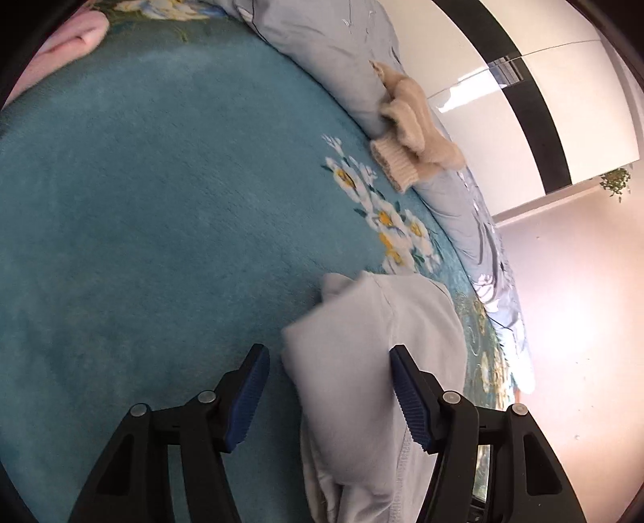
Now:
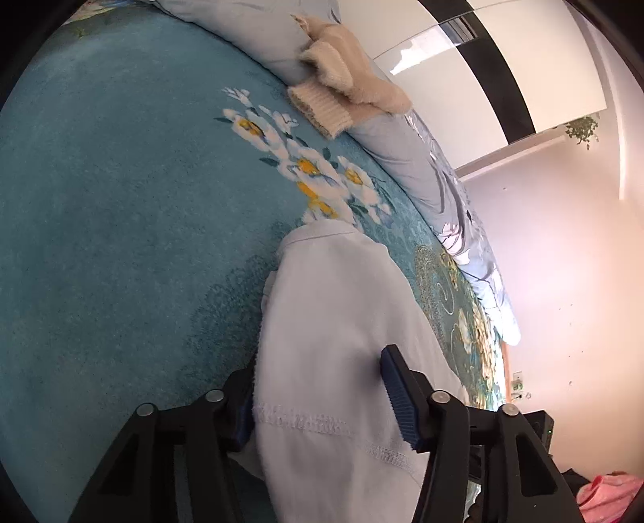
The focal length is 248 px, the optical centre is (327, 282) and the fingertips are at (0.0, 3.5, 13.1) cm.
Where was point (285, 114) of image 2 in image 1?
[368, 166]
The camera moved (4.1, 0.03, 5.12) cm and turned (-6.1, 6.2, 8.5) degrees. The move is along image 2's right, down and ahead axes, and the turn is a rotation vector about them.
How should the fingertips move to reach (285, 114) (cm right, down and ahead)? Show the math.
In image 1: (368, 166)
Lens distortion: too large to triangulate
Depth by eye ≈ 21.3 cm
Right of the camera ≈ -4.3 cm
Down from the camera ≈ -17.6 cm
Offset = (right, down, depth) − fingertips = (-4.3, -17.6, 21.3) − (0.0, 3.5, 13.1) = (-4.3, -21.1, 8.2) cm
Is that point where the fingertips would close? no
